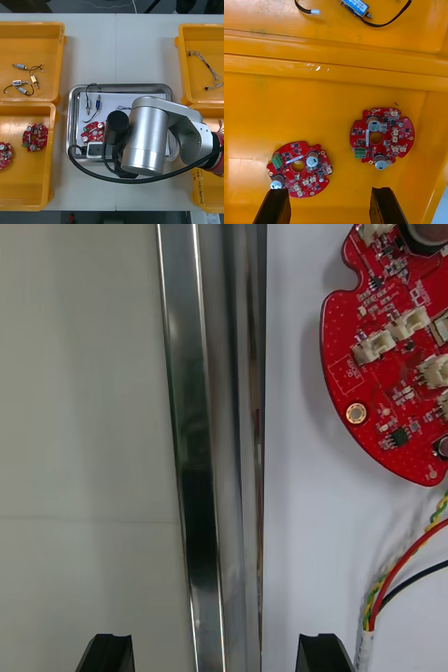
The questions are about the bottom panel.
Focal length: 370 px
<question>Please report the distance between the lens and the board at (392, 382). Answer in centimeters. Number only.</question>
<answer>10.6</answer>
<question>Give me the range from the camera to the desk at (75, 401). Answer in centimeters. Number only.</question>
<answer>13.3</answer>
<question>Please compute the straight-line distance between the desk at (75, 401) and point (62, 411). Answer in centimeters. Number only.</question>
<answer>0.7</answer>
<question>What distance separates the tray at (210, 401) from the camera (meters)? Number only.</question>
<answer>0.094</answer>
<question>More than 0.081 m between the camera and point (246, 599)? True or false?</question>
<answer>true</answer>
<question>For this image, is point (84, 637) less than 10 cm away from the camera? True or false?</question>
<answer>false</answer>
